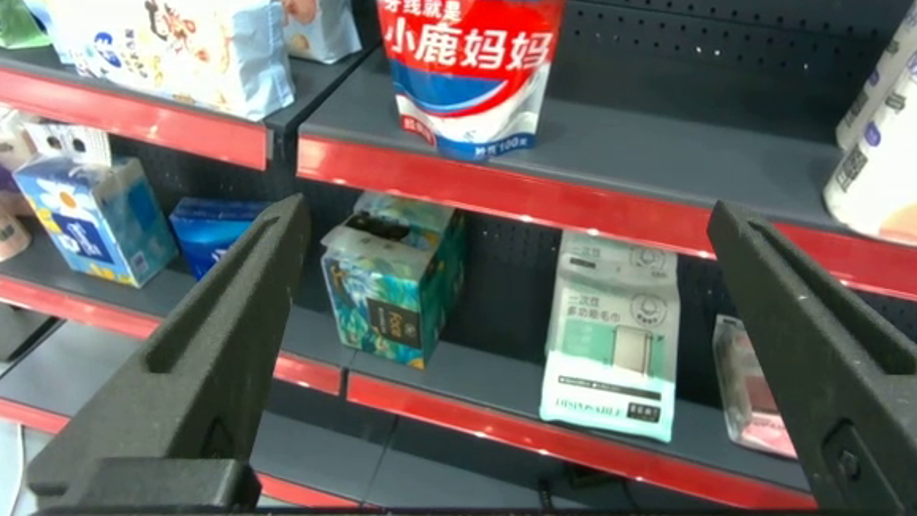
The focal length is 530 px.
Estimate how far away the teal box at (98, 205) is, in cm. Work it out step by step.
Actual size ≈ 20.0 cm
Edge pixels: (69, 159), (146, 282)
Size in the image = sqrt((146 - 69)^2 + (282 - 159)^2) = 145 px
Distance from the camera = focal length * actual size / size in the image = 530 * 20.0 / 145 = 73.1 cm
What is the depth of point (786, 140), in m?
0.503
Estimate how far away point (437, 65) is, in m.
0.405
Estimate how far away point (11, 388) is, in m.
1.085
